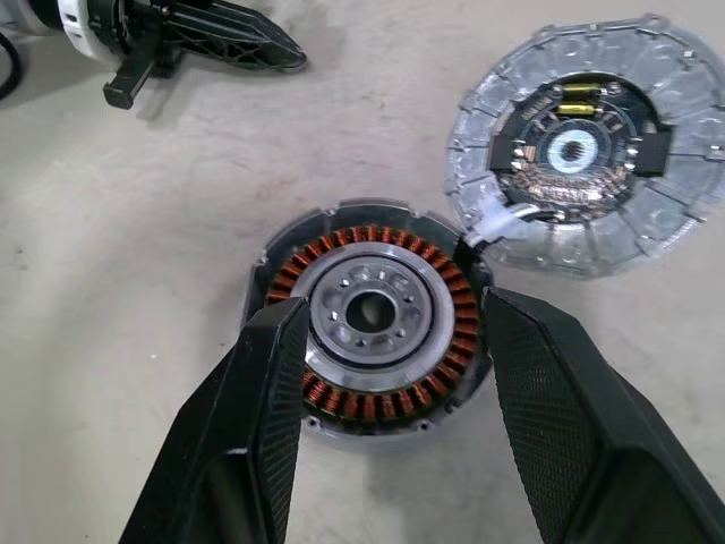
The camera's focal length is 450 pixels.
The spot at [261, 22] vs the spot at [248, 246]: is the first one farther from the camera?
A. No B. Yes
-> B
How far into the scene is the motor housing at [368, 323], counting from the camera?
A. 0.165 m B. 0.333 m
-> A
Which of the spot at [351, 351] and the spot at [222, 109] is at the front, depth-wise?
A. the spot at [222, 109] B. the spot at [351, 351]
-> B
